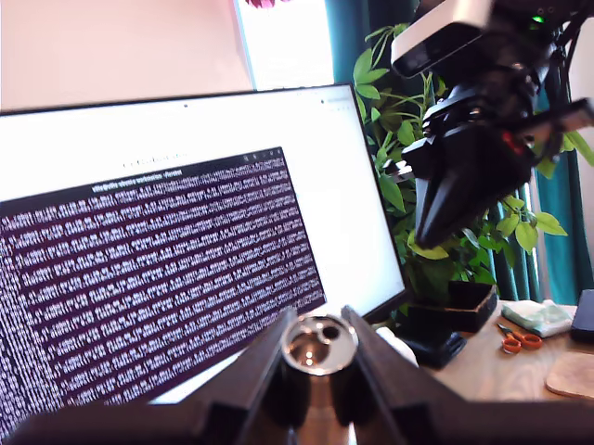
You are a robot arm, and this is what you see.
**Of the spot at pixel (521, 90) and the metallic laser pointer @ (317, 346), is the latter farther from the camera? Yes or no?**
no

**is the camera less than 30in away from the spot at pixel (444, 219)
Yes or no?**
yes

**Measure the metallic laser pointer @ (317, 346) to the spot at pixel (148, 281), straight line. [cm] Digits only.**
32.1

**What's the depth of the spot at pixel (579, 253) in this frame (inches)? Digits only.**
88.5

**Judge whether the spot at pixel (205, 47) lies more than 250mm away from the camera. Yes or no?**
yes

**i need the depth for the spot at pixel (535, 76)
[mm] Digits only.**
325

